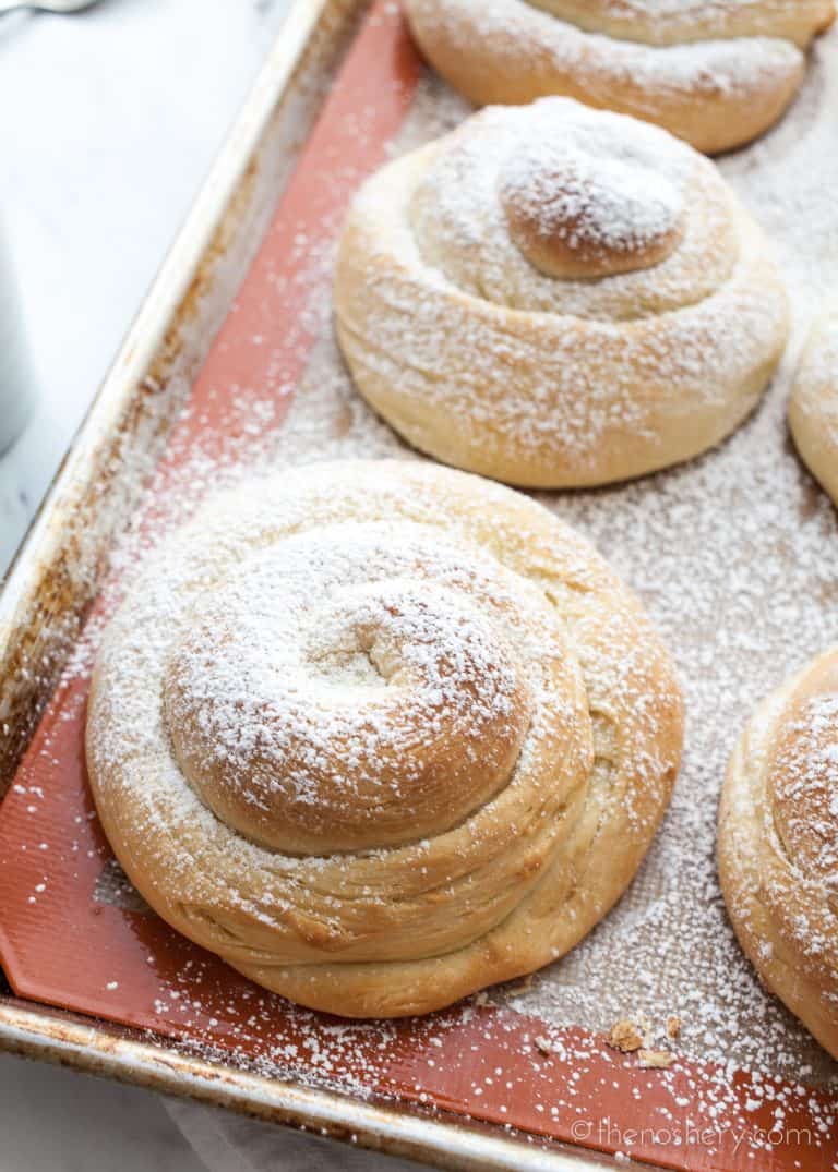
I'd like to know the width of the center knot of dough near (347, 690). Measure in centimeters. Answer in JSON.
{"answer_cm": 7.5}

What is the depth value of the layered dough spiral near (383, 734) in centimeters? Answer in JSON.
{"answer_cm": 38.8}

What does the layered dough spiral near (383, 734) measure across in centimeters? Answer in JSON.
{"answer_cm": 12.4}

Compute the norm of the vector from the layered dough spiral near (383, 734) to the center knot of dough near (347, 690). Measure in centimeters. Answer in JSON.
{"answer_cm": 1.6}

